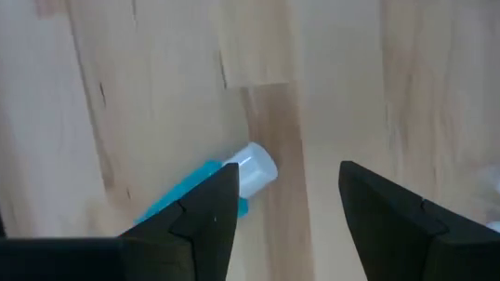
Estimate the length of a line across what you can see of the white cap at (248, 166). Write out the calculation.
Physical size ≈ 2.3 cm
Edge pixels: (238, 152), (263, 187)
Apparent size = √((263 − 238)² + (187 − 152)²) = 43 px
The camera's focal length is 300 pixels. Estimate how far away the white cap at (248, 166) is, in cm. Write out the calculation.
Distance from the camera = focal length × physical size / apparent size = 300 × 2.3 / 43 = 16.0 cm
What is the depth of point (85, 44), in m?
0.180
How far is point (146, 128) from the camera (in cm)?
18.1
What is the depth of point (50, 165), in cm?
20.3
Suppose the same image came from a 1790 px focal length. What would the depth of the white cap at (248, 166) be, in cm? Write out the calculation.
Distance from the camera = focal length × physical size / apparent size = 1790 × 2.3 / 43 = 95.7 cm
